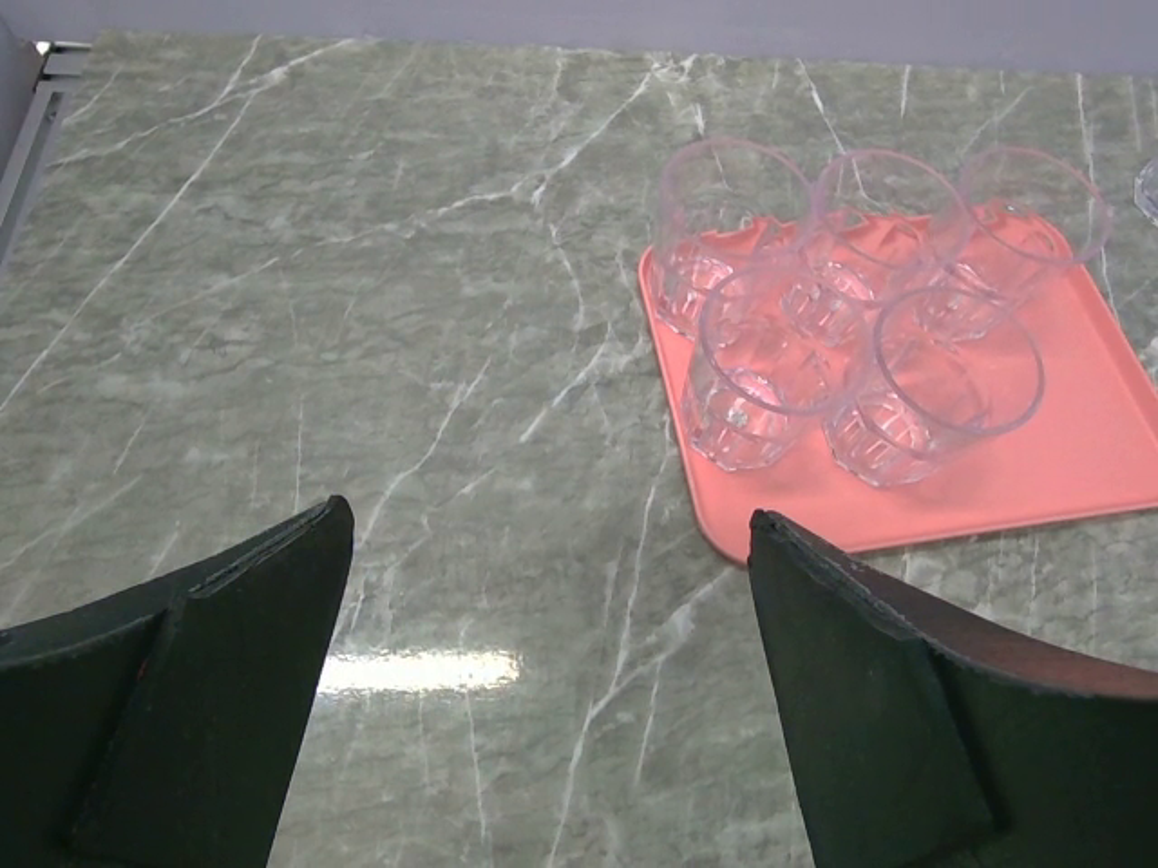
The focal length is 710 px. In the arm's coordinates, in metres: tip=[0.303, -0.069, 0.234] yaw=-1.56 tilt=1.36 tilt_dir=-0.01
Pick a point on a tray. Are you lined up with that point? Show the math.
Tray: at (1082, 460)
Going straight down, the gripper lands at: (521, 684)
Error right in the image ~ 0.330 m
Error up in the image ~ 0.132 m
Image right, in the arm's axes = (cos(yaw), sin(yaw)) = (cos(-1.56), sin(-1.56)) = (0.011, -1.000)
Image up, in the arm's axes = (-sin(yaw), cos(yaw)) = (1.000, 0.011)
Move = error right * image right + error up * image up = 0.330 * (0.011, -1.000) + 0.132 * (1.000, 0.011) = (0.136, -0.329) m
Target = tip + move = (0.303, -0.069) + (0.136, -0.329) = (0.439, -0.398) m
Length of the move = sqrt(0.136**2 + (-0.329)**2) = 0.356 m
Lined up (within 0.02 m)? 0.356 >= 0.02, so no
